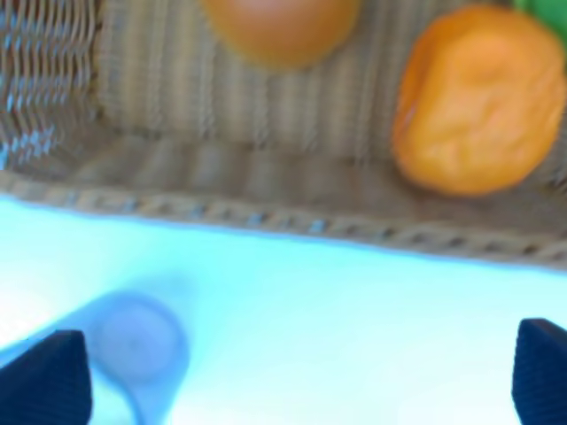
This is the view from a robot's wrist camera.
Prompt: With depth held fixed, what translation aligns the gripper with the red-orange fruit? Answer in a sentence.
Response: That's 0.5 centimeters to the left and 6.3 centimeters up.

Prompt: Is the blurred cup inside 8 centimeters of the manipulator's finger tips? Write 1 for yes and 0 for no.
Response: 0

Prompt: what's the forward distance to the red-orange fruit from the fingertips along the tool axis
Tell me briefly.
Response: 11.4 centimeters more.

